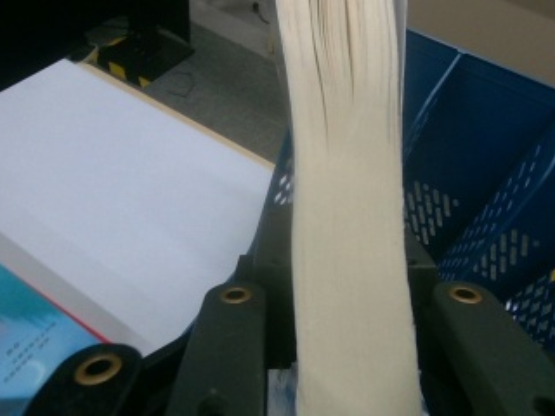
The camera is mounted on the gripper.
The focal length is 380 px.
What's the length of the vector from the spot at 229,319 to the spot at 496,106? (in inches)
The distance is about 11.7 in.
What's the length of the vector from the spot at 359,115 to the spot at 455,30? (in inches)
The distance is about 62.9 in.
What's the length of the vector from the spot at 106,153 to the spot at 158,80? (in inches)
The distance is about 48.6 in.
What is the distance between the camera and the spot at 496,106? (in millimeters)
Roughly 282 mm from the viewpoint.
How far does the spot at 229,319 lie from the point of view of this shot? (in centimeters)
Around 6.6 cm.
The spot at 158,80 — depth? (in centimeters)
The spot at 158,80 sits about 164.8 cm away.
